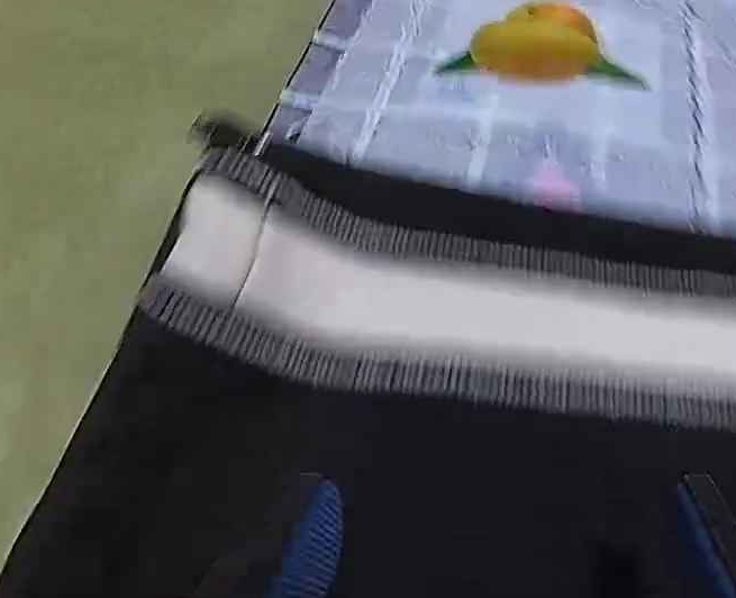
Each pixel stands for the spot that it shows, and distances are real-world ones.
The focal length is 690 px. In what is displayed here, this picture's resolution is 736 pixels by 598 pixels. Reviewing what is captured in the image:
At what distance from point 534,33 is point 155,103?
0.537ft

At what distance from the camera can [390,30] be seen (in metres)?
0.285

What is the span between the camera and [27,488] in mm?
176

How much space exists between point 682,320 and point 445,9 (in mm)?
184

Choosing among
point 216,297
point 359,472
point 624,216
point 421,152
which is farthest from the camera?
point 421,152

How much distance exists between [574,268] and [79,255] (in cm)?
16.4

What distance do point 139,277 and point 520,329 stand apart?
4.81 inches

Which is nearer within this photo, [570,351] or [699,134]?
[570,351]

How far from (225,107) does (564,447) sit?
0.186 metres

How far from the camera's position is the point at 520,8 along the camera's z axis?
289 mm

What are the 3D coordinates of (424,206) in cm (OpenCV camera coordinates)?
(1.7, -2.8, 20.6)

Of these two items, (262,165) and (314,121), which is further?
(314,121)

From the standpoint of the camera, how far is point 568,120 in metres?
0.245

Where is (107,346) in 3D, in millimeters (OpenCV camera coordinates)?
(-81, 14, 203)

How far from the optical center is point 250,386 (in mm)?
180

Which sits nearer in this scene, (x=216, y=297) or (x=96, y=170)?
(x=216, y=297)

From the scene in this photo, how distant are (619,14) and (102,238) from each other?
0.240 m

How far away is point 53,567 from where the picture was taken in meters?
0.147

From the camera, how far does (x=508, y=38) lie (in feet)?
0.904

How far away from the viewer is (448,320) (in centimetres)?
18.9

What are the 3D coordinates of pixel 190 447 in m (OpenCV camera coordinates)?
(-0.046, 0.037, 0.170)

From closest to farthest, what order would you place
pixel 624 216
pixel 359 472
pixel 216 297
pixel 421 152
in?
pixel 359 472
pixel 216 297
pixel 624 216
pixel 421 152

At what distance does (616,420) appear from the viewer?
16.8cm
